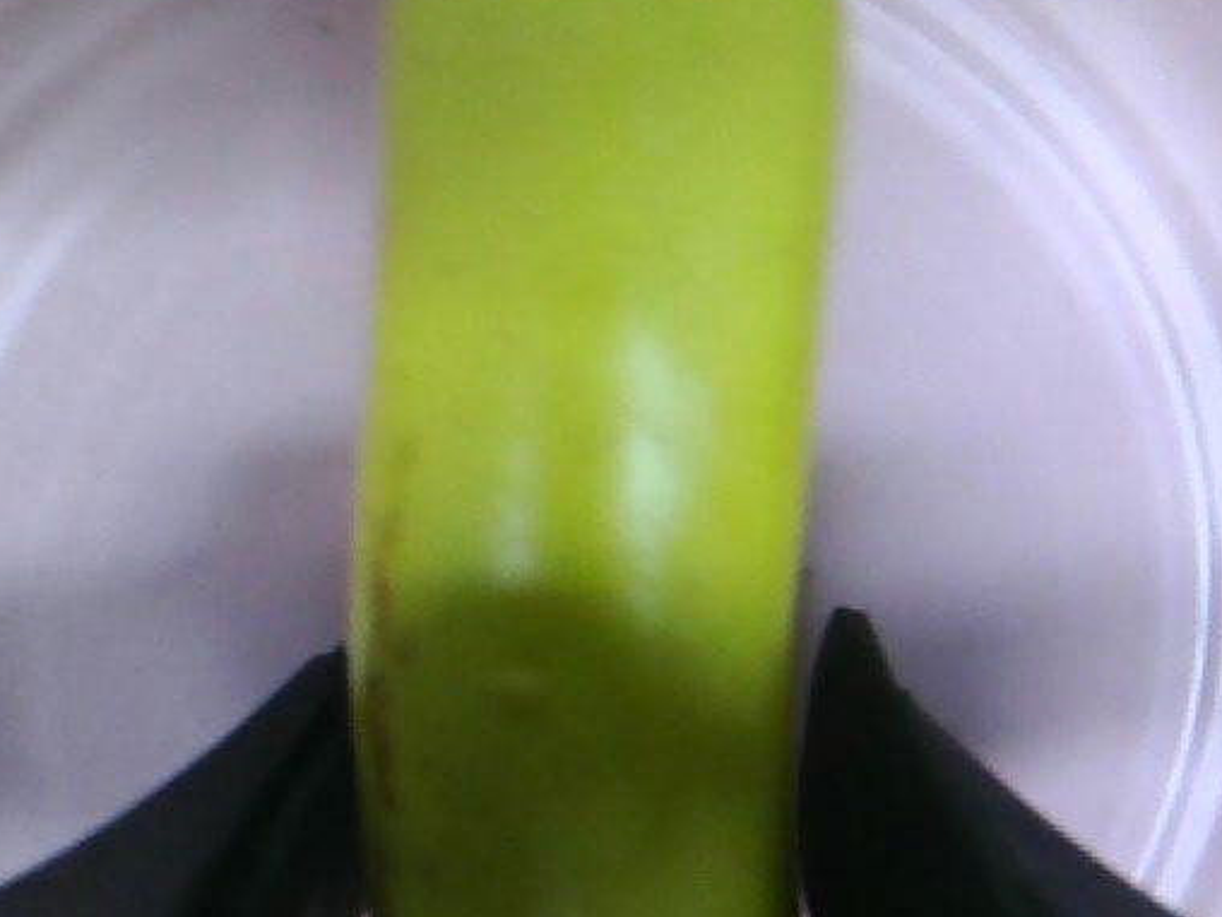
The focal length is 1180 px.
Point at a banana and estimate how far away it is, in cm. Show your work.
Position in the image: (592, 444)
Edge pixels: (357, 535), (799, 545)
Span in the image = sqrt((799 - 357)^2 + (545 - 535)^2) = 442 px
Physical span: about 3.7 cm
Depth = focal length * physical span / span in the image = 1180 * 3.7 / 442 = 9.9 cm
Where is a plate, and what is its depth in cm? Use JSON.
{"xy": [1098, 444], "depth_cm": 14.0}
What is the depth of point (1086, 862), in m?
0.085
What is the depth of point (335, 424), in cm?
12.5
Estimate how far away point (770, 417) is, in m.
0.096
